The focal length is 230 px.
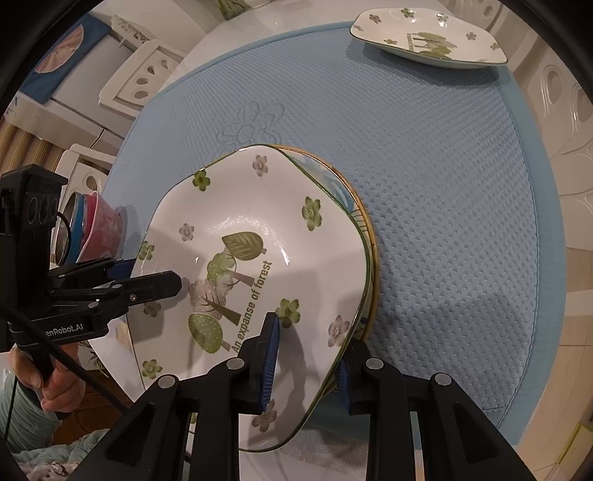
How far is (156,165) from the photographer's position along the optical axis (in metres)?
0.28

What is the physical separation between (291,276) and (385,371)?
0.247 ft

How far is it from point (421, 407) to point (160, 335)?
0.18 metres

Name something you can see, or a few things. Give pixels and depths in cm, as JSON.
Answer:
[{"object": "flowered plate", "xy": [260, 221], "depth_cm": 14.8}, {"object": "mat", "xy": [445, 185], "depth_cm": 12.9}, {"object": "blue-leaf plate", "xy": [356, 207], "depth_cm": 10.8}]

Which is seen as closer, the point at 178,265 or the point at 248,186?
the point at 248,186

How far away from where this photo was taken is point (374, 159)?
0.498 feet

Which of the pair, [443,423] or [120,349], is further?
[120,349]

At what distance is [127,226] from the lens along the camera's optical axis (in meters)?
0.28

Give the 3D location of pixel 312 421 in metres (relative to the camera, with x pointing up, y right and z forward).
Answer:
(-0.112, 0.011, 0.132)

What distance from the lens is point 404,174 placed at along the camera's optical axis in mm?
141

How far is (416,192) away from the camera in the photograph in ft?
0.45

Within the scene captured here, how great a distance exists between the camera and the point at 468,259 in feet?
0.38

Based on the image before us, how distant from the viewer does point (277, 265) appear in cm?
13.9

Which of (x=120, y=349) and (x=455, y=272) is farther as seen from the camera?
(x=120, y=349)

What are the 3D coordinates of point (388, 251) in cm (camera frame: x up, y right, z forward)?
(0.6, 5.8, 13.8)

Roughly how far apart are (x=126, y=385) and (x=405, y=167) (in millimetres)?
418

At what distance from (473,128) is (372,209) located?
0.398 ft

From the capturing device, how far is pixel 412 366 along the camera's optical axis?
11.8 cm
